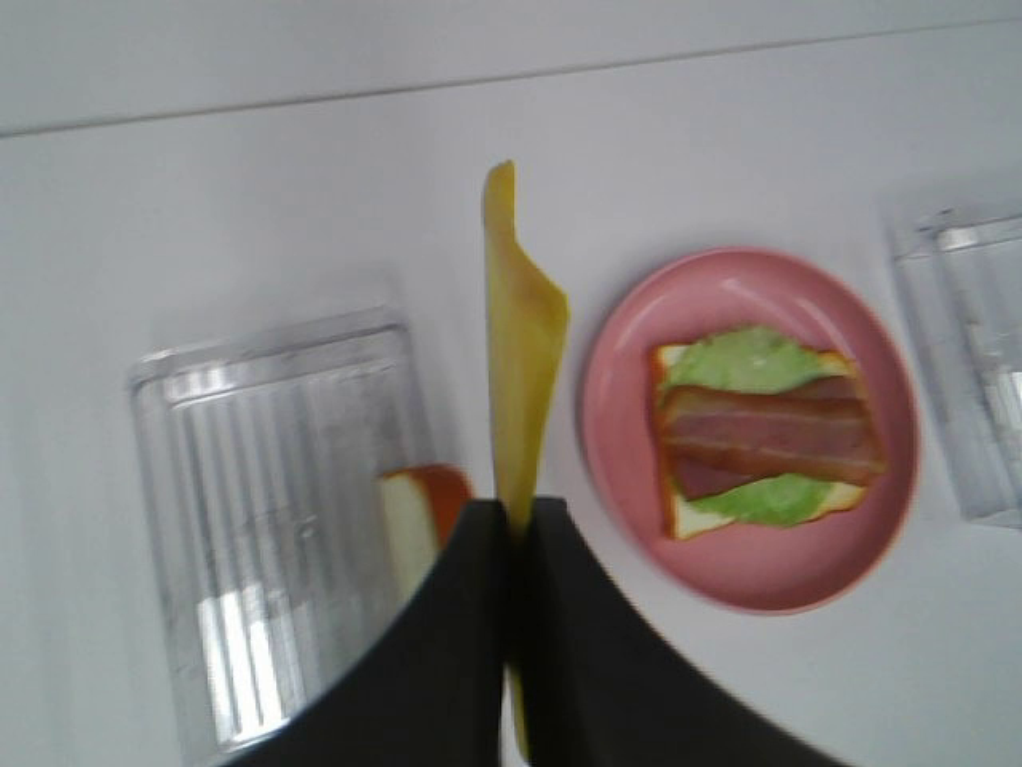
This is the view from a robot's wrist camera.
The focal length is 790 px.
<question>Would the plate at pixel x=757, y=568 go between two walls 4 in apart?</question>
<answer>no</answer>
